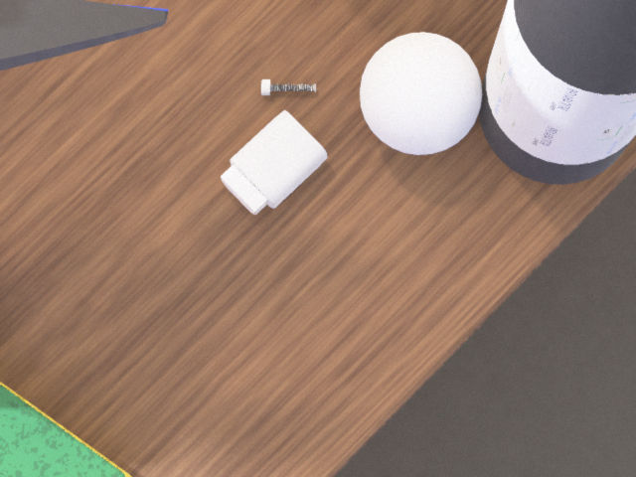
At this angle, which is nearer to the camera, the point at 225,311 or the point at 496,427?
the point at 225,311

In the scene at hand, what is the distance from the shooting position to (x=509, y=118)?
68.8 centimetres

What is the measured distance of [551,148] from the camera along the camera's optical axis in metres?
0.686

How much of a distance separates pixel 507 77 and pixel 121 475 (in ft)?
0.796

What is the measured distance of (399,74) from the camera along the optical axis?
0.701 m

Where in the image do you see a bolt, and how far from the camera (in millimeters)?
(269, 87), 751 millimeters

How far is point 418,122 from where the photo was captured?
2.303 feet

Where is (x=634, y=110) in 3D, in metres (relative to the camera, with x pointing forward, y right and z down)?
(0.629, 0.128, -0.051)

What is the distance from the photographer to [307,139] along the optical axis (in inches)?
28.85

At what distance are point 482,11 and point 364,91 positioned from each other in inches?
3.45

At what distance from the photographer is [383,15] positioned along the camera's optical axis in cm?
76.4

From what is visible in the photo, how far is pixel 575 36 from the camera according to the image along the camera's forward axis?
55.9cm

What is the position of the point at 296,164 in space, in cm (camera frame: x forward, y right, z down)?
(73.0, -1.0, -3.5)

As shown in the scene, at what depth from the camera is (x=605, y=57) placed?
1.841 feet

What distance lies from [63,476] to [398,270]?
0.183 meters

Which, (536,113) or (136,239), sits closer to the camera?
(536,113)

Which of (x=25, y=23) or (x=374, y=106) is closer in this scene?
(x=25, y=23)

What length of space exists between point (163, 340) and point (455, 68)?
18.6cm
